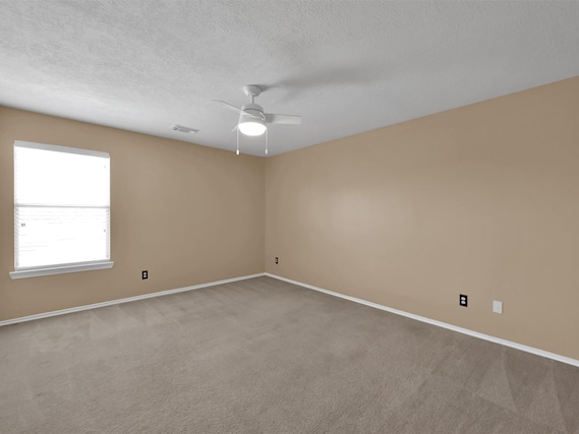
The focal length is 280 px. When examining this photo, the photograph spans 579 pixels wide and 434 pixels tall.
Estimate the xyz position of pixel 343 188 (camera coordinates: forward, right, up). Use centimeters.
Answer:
(442, 87, 46)

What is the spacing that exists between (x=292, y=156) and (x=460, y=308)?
12.0 ft

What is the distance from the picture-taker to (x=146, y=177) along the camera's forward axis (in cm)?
434

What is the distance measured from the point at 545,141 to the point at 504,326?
188 centimetres

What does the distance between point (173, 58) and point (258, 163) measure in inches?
143

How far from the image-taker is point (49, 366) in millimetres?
2428

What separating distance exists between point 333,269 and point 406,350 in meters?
1.97

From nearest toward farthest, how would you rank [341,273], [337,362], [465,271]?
[337,362]
[465,271]
[341,273]

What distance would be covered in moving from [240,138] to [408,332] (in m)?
3.66

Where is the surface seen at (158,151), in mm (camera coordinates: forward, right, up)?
(4455, -2103, 1047)

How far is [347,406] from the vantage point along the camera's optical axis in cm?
192

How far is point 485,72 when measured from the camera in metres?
2.39

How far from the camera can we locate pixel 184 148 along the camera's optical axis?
4.75 metres

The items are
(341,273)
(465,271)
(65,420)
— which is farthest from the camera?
(341,273)

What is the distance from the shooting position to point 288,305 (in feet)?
13.2

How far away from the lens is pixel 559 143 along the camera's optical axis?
98.9 inches

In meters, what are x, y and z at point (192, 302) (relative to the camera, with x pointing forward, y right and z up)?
(4.15, -1.44, -1.28)

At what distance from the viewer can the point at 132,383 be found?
2182 mm

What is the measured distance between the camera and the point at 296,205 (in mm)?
5233

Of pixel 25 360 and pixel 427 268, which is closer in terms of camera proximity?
pixel 25 360

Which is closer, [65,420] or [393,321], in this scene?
[65,420]

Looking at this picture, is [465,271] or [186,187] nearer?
[465,271]

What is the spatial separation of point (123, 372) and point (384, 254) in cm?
323
